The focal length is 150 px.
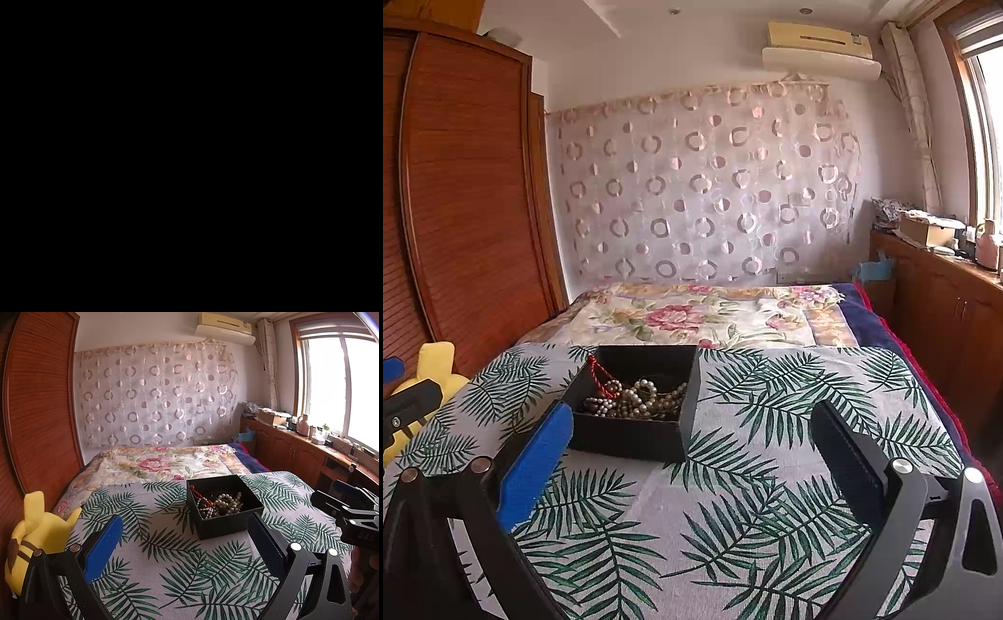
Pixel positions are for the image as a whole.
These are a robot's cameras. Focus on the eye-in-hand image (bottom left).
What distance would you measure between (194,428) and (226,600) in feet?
7.049

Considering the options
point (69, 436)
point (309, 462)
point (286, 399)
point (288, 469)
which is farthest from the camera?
point (286, 399)

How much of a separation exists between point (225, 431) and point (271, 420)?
0.770m

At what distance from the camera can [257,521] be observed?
0.310ft

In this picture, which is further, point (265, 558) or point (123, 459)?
point (123, 459)

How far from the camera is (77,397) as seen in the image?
1573mm

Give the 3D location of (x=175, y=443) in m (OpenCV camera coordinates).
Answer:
(-0.207, -0.322, 2.210)

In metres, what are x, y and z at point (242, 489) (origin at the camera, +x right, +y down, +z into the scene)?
(0.121, 0.054, 0.339)

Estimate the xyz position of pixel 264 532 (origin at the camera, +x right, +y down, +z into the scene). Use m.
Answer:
(0.047, 0.041, 0.082)

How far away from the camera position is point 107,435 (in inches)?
75.94

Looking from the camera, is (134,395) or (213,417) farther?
(213,417)

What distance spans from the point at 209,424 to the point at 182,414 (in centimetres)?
42.0

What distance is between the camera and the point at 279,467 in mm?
1534

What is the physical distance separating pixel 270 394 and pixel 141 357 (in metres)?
1.830

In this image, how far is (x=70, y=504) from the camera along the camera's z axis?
606 mm

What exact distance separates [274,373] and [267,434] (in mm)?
972

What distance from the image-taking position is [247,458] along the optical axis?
1.316 meters

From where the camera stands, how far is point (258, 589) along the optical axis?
0.162 m

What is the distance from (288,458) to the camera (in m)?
1.388

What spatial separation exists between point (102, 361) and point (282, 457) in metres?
2.547

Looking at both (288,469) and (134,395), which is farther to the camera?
(134,395)

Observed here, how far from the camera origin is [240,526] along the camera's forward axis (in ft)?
0.872

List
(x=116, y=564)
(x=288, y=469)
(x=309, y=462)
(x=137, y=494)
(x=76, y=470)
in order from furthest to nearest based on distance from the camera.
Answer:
(x=288, y=469)
(x=309, y=462)
(x=76, y=470)
(x=137, y=494)
(x=116, y=564)
